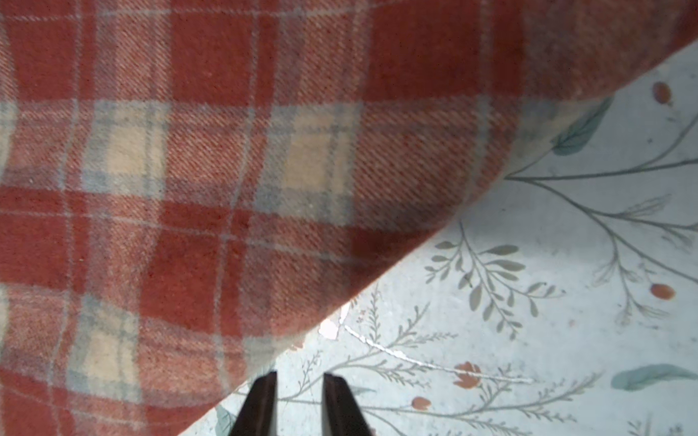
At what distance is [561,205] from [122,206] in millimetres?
189

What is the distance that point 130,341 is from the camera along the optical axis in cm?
15.1

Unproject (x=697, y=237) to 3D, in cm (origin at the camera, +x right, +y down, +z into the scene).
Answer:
(13.4, 0.6, 15.2)

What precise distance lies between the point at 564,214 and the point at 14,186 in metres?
0.25

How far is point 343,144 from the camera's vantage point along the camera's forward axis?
0.436ft

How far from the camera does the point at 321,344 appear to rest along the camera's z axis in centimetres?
17.3

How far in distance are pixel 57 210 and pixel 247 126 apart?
3.93 inches

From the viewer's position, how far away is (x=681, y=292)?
0.512ft

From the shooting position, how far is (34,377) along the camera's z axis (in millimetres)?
160

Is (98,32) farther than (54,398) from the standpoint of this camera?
No

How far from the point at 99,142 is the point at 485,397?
20.6 cm

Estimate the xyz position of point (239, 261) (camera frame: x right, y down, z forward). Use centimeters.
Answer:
(-4.8, 1.7, 14.3)

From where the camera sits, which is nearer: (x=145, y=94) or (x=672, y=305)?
(x=145, y=94)

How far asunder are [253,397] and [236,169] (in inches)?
3.34

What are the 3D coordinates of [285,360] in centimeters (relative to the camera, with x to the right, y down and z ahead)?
(-3.4, 6.8, 17.6)

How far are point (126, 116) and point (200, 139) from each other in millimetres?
37

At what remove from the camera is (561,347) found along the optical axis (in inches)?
6.44

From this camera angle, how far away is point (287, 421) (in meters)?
0.18

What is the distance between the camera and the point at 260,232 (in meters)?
0.14

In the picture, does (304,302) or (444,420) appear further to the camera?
(444,420)

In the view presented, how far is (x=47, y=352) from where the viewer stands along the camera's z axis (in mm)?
156
